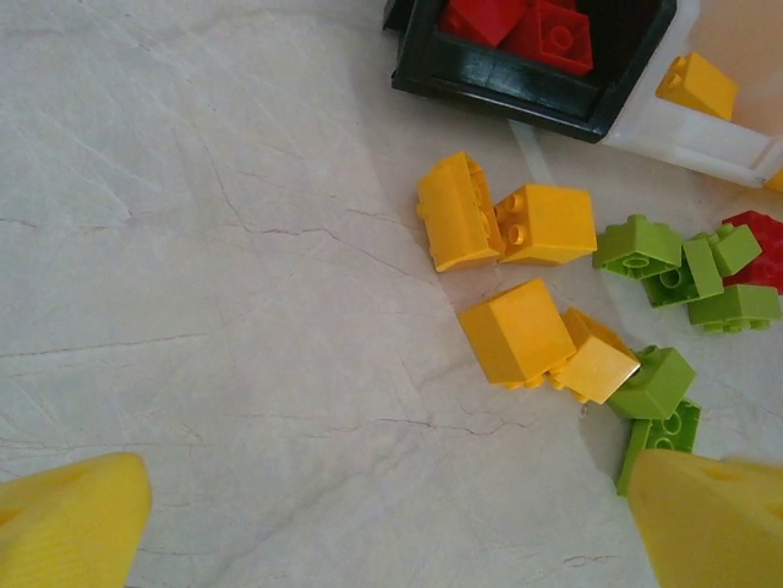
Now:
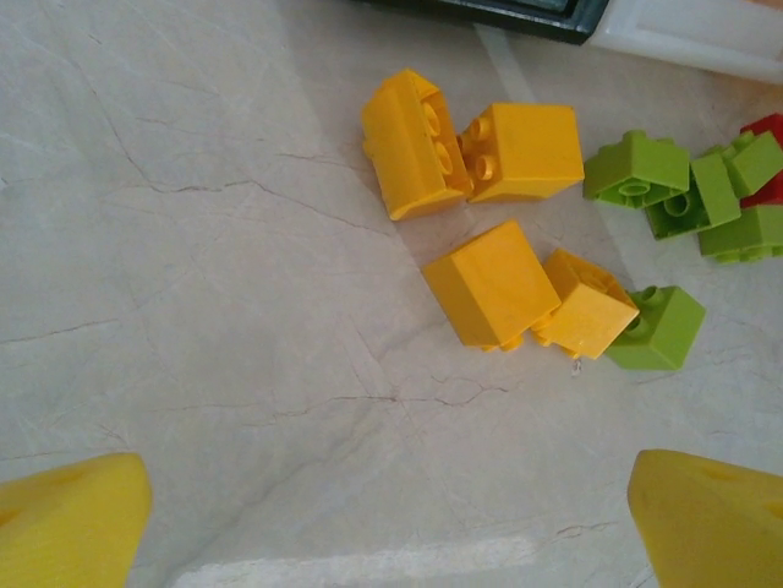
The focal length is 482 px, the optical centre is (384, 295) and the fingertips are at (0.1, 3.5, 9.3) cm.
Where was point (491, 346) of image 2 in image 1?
[515, 383]
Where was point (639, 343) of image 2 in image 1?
[638, 390]
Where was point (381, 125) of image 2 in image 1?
[435, 193]
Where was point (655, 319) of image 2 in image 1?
[652, 372]
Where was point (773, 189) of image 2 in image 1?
[751, 272]
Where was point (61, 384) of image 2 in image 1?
[156, 384]
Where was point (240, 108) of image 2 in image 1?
[319, 170]
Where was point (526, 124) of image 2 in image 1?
[552, 202]
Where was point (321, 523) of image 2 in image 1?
[361, 530]
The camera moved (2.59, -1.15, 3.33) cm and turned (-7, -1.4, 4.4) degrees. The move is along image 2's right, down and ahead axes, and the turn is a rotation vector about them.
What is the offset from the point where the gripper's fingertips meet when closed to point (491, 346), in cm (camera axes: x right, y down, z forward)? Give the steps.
Same point in image 1: (515, 383)
Lens distortion: small
Without the rotation = (515, 383) rotated by (7, 1.4, -4.4) degrees = (530, 313)
Disparity in x = 530 - 491 = 39 px
Pixels from centre = 530 - 384 = 146 px
Depth = (focal length × move right - pixels from centre × move ahead) / disparity = (482 × 2.59 - 146 × 3.33) / 39 = (1248.38 - 486.18) / 39 = 762.2 / 39 = 19.5 cm
Right of the camera = (x - centre x) × depth / focal length = (491 - 384) × 19.5 / 482 = 4.3 cm
Down from the camera = (y - centre y) × depth / focal length = (346 - 295) × 19.5 / 482 = 2.1 cm
Offset = (right, down, depth) - fingertips = (4.3, 2.1, 19.5) - (0.1, 3.5, 9.3) = (4.2, -1.4, 10.2) cm
Between the fingers? no
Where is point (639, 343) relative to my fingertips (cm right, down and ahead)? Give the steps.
Same point in image 1: (638, 390)
Lens distortion: small
Without the rotation = (638, 390) rotated by (7, 1.4, -4.4) degrees = (654, 311)
Disparity in y = 311 - 343 = -32 px
Pixels from centre = 311 - 295 = 16 px
Depth = (focal length × move down - pixels from centre × move ahead) / disparity = (482 × (-1.15) - 16 × 3.33) / (-32) = (-554.3 - 53.28) / (-32) = -607.58 / (-32) = 19.0 cm
Right of the camera = (x - centre x) × depth / focal length = (639 - 384) × 19.0 / 482 = 10.1 cm
Down from the camera = (y - centre y) × depth / focal length = (343 - 295) × 19.0 / 482 = 1.9 cm
Offset = (right, down, depth) - fingertips = (10.1, 1.9, 19.0) - (0.1, 3.5, 9.3) = (10.0, -1.6, 9.7) cm
Between the fingers? no
